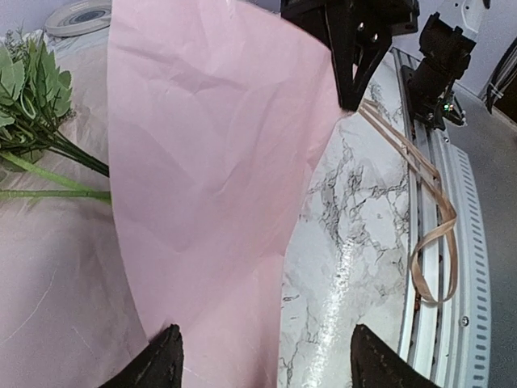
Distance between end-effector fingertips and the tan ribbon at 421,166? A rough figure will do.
I'd put it at 12 in.
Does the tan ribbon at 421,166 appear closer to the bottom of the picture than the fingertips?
No.
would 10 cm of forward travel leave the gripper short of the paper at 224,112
no
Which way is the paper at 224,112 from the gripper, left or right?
Going by the photo, left.
